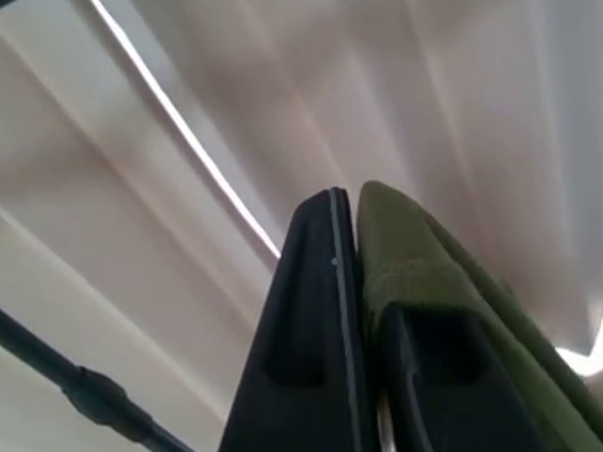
- Estimate, in the real 3D scene, the distance from the point at (x=31, y=426) to the point at (x=596, y=130). In metres, please. Digits only.
= 1.004
- Quick check: how far is the point at (x=536, y=98) from the point at (x=520, y=132)? In metres, please. Digits only.
= 0.051
- Check if the point at (x=379, y=29) is closer to camera than the point at (x=596, y=130).
= Yes.
- depth of the point at (x=9, y=45)
In metres, please. Digits only.
= 0.537
- How far does the point at (x=536, y=98) lie from the point of view of this shot? In metres, please. Digits only.
= 0.652
